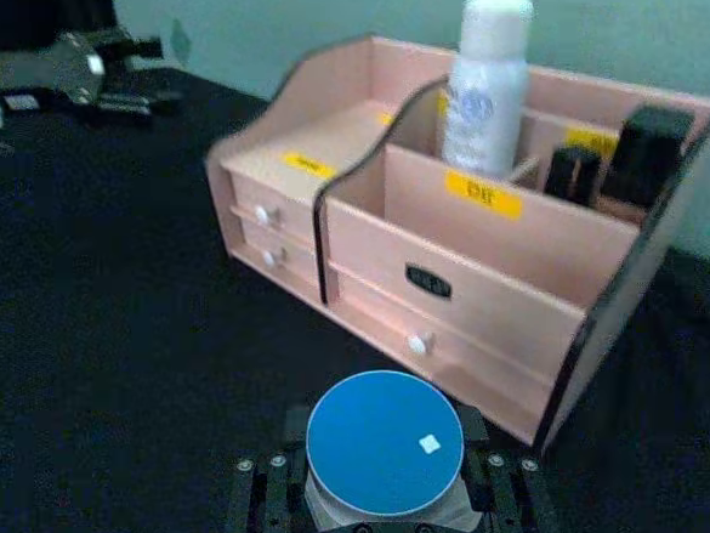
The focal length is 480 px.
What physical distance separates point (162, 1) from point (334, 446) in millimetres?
864

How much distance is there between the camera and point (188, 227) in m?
0.437

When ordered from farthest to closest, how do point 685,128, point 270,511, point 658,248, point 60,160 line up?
point 60,160 → point 658,248 → point 685,128 → point 270,511

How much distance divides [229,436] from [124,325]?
0.130 metres

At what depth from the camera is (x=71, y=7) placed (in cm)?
84.9

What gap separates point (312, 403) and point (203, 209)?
25.5 cm

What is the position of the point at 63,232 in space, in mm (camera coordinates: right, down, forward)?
(-266, -31, 437)

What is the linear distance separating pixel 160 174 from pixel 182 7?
1.260ft

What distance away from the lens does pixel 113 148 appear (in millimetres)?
580

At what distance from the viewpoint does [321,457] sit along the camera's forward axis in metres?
0.135

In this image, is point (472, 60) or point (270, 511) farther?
point (472, 60)

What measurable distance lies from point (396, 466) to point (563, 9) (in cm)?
39.4

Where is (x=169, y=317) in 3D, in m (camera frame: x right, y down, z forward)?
(-0.134, 0.037, 0.345)

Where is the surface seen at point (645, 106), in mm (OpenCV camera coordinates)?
(149, -82, 243)

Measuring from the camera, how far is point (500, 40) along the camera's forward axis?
0.245m

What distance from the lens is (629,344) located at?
0.308 metres

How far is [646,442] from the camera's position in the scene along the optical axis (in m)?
0.252

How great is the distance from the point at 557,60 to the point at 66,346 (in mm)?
441

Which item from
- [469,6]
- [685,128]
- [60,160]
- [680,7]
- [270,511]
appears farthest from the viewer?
[60,160]

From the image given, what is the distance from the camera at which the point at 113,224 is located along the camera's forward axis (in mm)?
446

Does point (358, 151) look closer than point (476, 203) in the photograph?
No

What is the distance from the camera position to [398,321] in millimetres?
305

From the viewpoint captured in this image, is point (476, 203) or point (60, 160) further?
point (60, 160)
